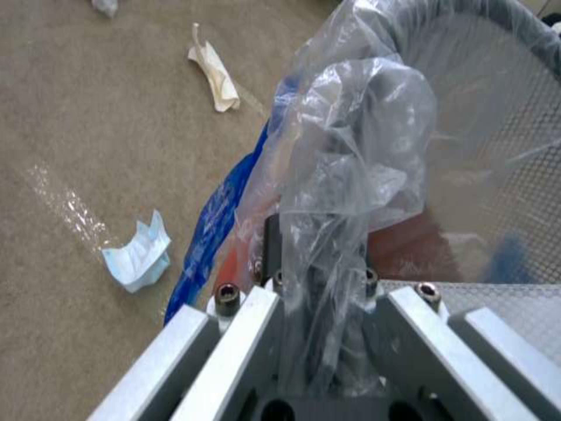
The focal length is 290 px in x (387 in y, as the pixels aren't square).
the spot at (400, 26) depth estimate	10.8 centimeters
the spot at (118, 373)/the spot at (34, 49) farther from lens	the spot at (34, 49)
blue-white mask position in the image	(137, 256)
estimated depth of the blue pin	blue pin not found
